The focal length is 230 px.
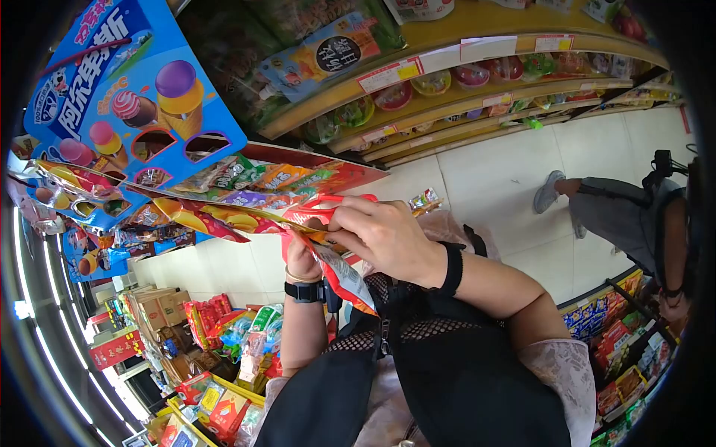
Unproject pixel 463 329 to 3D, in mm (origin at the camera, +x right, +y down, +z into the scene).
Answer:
(111, 118, 195)

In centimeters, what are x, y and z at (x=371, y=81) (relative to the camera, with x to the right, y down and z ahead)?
(2.4, -18.9, 28.5)

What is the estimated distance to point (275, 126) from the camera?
1.160 ft

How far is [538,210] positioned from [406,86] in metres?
1.225

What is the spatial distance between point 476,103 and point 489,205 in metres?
0.891

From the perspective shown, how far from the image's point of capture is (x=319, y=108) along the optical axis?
335 mm

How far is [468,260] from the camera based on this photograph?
0.247m

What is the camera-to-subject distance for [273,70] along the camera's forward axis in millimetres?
245

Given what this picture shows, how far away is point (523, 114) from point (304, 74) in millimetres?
845

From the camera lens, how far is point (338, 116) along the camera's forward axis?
19.33 inches

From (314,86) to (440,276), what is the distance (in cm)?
29.2

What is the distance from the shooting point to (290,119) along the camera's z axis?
0.345 metres

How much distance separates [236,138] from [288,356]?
35.2cm

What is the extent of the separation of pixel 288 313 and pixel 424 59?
0.451 meters

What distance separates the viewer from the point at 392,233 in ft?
0.706

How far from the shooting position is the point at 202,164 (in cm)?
21.2

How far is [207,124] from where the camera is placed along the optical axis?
171mm

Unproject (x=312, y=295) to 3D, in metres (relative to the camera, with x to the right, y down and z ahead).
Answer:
(-0.072, 0.139, 0.369)
